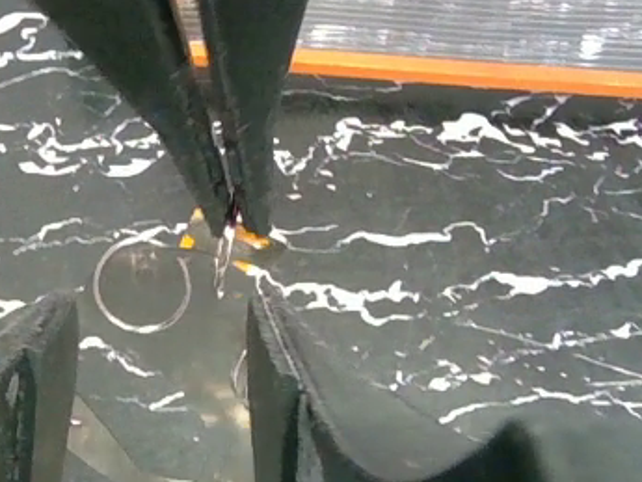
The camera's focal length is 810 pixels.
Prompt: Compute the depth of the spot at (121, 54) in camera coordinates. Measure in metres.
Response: The camera is 0.122m from the spot at (121, 54).

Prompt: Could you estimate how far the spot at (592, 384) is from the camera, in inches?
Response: That's 16.4in.

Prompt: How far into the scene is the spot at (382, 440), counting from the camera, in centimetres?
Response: Looks like 8.0cm.

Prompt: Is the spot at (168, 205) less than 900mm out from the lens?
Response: Yes

